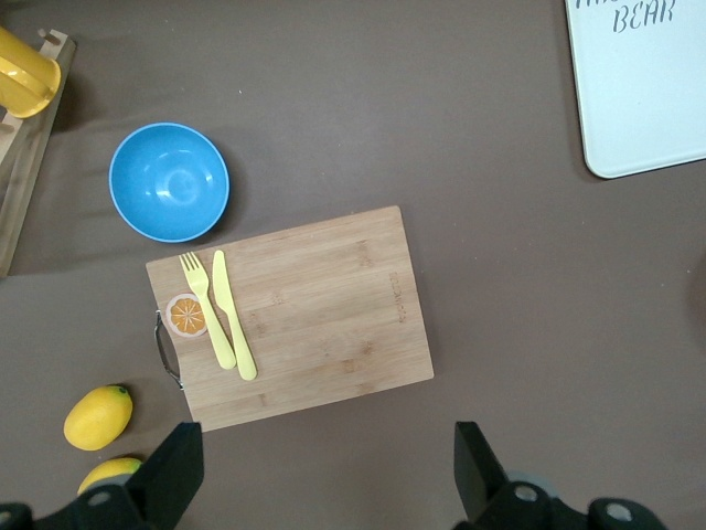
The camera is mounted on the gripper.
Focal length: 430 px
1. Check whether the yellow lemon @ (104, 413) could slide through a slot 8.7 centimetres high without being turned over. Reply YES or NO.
YES
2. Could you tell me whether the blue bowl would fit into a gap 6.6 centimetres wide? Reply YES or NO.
NO
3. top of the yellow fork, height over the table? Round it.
It reaches 2 centimetres.
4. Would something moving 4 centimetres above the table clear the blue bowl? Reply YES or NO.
NO
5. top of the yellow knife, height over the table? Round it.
It reaches 2 centimetres.
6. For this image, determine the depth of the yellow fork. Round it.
Approximately 54 centimetres.
